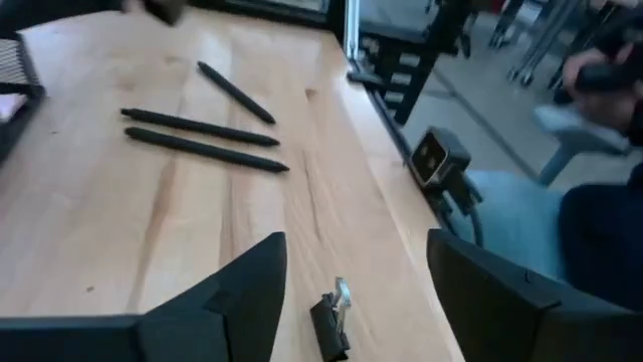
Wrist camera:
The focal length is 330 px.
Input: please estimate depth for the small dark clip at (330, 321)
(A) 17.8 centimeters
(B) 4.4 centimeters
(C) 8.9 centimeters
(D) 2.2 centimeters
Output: (A)
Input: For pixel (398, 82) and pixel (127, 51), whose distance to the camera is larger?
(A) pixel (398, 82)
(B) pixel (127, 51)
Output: (A)
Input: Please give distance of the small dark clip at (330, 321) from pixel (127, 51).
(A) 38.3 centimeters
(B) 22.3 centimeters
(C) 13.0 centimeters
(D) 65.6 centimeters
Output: (A)
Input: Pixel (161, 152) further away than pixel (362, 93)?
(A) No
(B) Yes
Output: (A)
